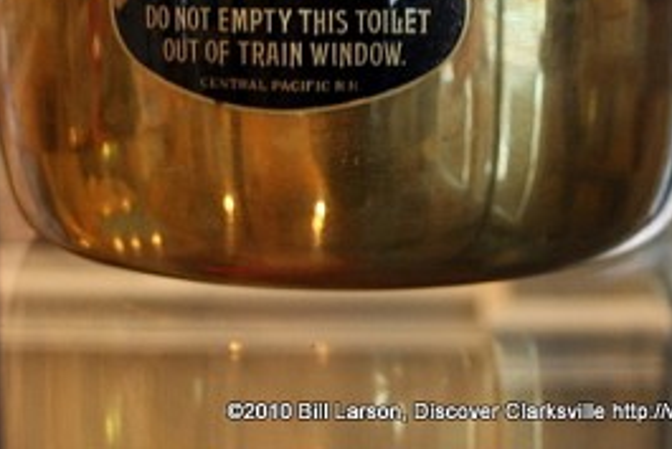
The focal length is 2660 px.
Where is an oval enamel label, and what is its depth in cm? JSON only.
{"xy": [287, 3], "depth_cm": 52.3}
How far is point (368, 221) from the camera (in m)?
0.54
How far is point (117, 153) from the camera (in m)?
0.55
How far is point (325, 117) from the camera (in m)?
0.53
